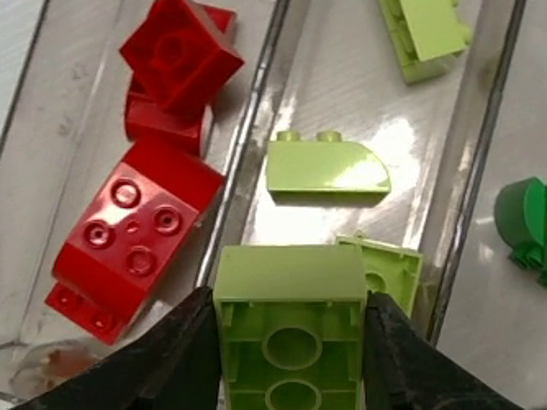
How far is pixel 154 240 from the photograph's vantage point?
21.6cm

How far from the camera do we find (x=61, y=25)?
9.47 inches

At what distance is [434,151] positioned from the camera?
0.905 ft

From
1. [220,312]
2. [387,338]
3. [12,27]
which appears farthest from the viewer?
[12,27]

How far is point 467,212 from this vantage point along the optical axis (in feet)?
0.700

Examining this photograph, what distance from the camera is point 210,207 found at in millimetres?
226

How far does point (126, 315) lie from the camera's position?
22.2 centimetres

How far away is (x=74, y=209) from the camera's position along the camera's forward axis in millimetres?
279

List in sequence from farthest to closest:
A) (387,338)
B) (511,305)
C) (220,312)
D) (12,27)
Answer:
1. (12,27)
2. (511,305)
3. (220,312)
4. (387,338)

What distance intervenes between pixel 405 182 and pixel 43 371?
0.528ft

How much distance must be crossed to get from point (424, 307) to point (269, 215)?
0.081m

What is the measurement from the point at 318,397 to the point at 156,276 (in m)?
0.088

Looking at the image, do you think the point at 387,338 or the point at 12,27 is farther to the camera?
the point at 12,27

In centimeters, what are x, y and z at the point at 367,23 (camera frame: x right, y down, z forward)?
(4.2, -7.9, 28.3)

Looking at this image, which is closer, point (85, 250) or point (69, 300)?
point (85, 250)

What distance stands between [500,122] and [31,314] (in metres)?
0.217

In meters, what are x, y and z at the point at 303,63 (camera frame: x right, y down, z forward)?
(0.014, -0.061, 0.282)

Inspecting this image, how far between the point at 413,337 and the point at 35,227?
7.69 inches

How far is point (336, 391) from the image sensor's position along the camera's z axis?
0.145 metres

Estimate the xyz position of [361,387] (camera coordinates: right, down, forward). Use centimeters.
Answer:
(2.0, 4.2, 14.5)

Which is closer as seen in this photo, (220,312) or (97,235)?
(220,312)

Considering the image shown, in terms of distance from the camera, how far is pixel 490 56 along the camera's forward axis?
0.237m

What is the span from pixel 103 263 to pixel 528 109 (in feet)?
0.618
